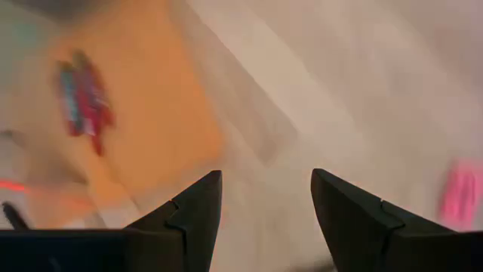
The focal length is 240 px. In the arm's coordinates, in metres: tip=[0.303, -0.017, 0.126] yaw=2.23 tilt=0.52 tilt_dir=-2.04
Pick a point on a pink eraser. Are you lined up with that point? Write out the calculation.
Pink eraser: pixel (459, 193)
Spot straight below the gripper: (286, 170)
Offset right in the image ≈ 0.146 m
Offset up in the image ≈ -0.019 m
Image right, in the arm's axes = (cos(yaw), sin(yaw)) = (cos(2.23), sin(2.23)) = (-0.612, 0.790)
Image up, in the arm's axes = (-sin(yaw), cos(yaw)) = (-0.790, -0.612)
Move = offset right × image right + offset up × image up = 0.146 × (-0.612, 0.790) + (-0.019) × (-0.790, -0.612) = (-0.074, 0.127) m
New position = tip + move = (0.303, -0.017) + (-0.074, 0.127) = (0.229, 0.110) m
Length of the move = √((-0.074)² + 0.127²) = 0.147 m
Lined up (within 0.02 m)? 0.147 ≥ 0.02, so no
